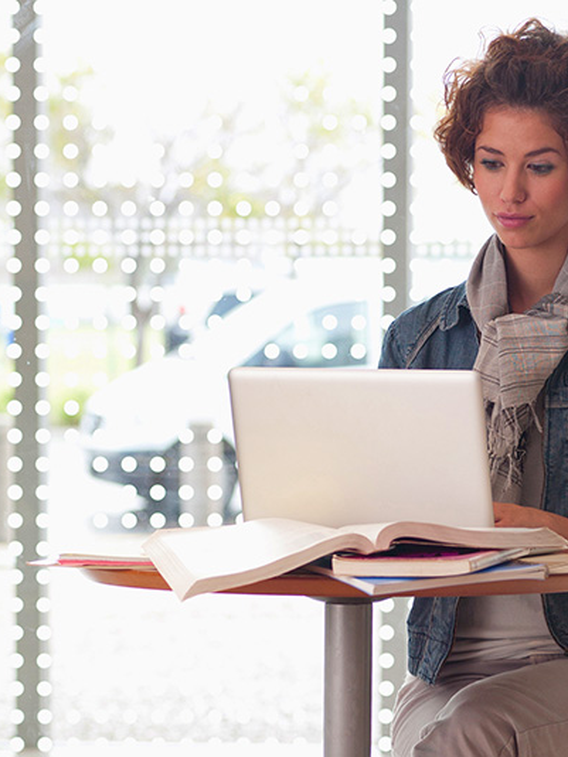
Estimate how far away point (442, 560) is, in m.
2.815
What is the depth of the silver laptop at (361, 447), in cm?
296.4
